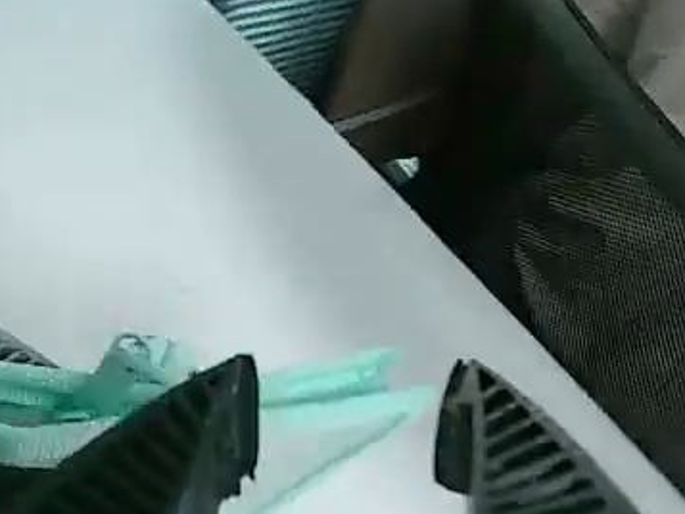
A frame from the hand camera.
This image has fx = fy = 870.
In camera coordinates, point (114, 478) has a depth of 10.9 centimetres.
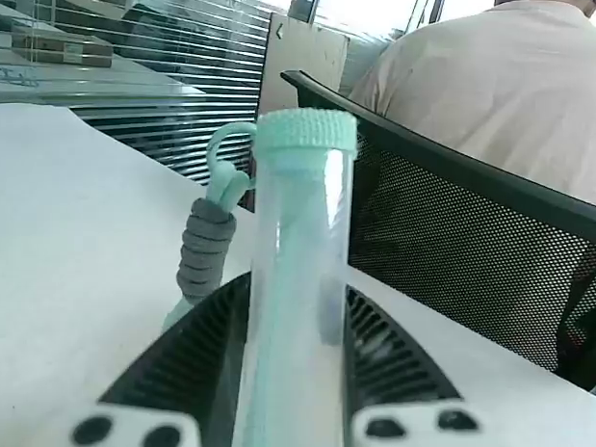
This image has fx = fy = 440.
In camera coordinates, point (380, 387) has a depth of 9.1 centimetres.
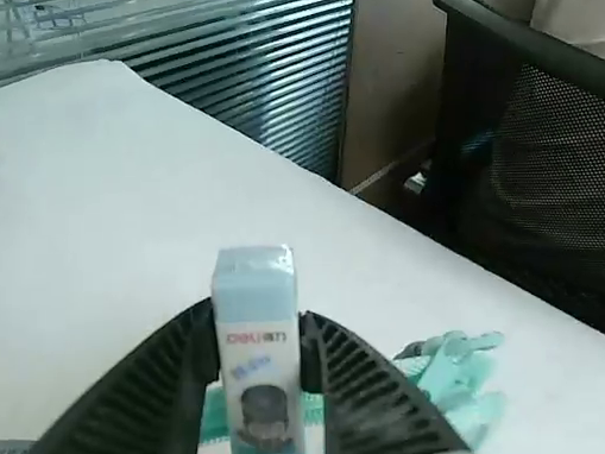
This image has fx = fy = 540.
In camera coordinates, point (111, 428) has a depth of 9.0 centimetres.
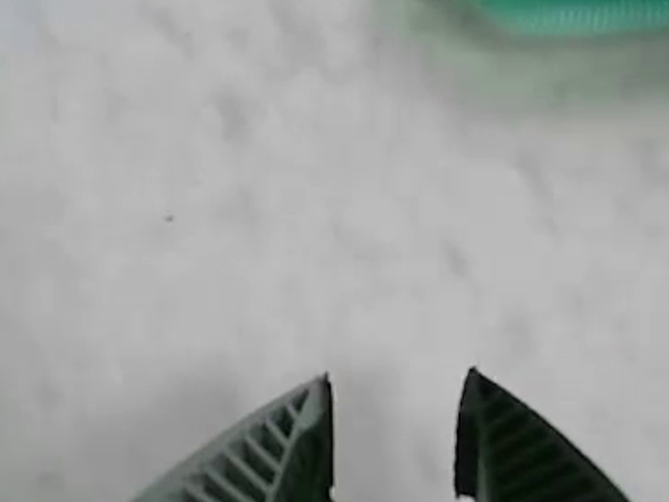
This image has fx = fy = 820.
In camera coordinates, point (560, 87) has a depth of 17.9 centimetres.
